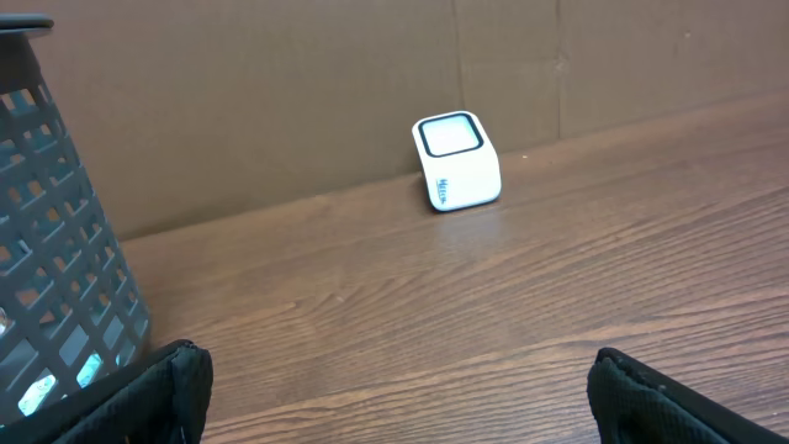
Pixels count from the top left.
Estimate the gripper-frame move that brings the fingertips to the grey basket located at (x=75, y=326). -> Left 0.206 m, down 0.100 m and forward 0.129 m.
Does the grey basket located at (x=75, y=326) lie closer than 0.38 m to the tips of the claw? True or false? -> True.
